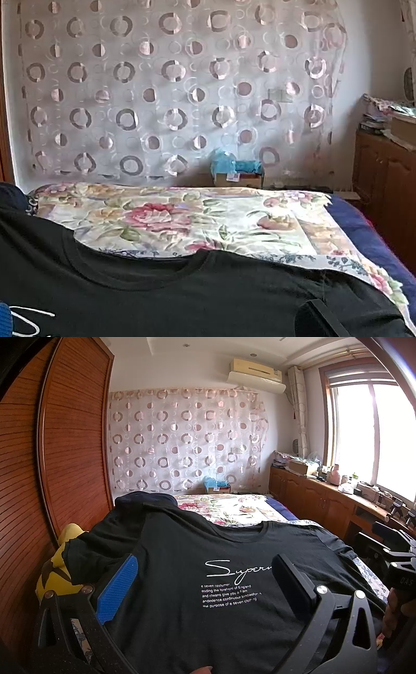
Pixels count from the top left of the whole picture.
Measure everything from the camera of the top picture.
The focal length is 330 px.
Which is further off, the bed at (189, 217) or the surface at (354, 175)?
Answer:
the surface at (354, 175)
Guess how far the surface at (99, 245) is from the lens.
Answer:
approx. 1.04 m
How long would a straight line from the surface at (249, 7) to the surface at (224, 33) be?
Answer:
approx. 0.25 m
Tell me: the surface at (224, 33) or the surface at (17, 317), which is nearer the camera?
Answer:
the surface at (17, 317)
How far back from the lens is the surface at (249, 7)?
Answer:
approx. 2.13 m
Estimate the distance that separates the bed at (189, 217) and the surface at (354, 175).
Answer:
approx. 1.48 m
